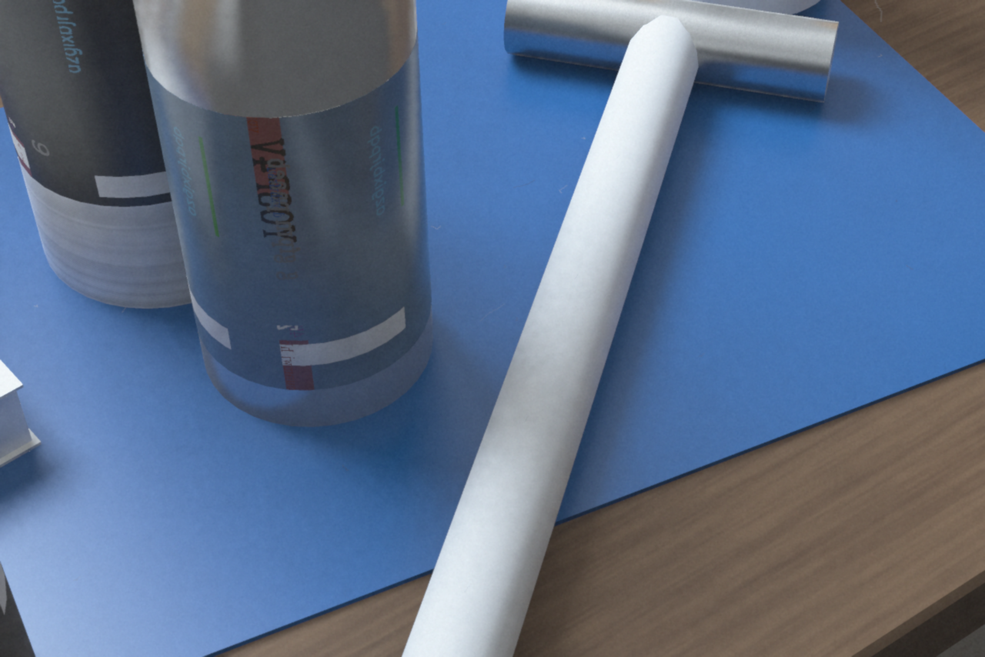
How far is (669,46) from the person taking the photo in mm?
535

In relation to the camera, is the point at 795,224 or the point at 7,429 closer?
the point at 7,429

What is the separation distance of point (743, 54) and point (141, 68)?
209 mm

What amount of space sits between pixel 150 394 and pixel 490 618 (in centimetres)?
13.6

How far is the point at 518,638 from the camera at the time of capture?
1.273 feet

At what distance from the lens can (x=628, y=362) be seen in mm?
469

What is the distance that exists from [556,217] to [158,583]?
0.175 metres

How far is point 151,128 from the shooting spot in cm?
44.1

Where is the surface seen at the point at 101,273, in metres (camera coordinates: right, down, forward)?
(-0.114, -0.016, 0.479)

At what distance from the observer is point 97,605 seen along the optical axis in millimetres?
412

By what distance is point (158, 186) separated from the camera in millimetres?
455

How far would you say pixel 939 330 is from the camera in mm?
477

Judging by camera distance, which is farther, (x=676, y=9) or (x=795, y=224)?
(x=676, y=9)

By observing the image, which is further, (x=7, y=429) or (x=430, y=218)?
(x=430, y=218)

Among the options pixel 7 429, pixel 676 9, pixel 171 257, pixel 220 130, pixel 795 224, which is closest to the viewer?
pixel 220 130

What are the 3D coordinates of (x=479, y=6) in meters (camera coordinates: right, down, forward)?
(-0.005, -0.117, 0.596)

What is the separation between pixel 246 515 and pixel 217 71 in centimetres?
12.4

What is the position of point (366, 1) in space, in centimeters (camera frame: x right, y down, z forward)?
(-2.8, -7.4, 37.0)

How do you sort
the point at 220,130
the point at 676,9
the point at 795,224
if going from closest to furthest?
the point at 220,130
the point at 795,224
the point at 676,9

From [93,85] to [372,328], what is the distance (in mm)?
97

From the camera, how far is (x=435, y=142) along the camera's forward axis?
21.29 inches

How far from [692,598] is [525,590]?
0.048 metres

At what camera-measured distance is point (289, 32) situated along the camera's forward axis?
363mm
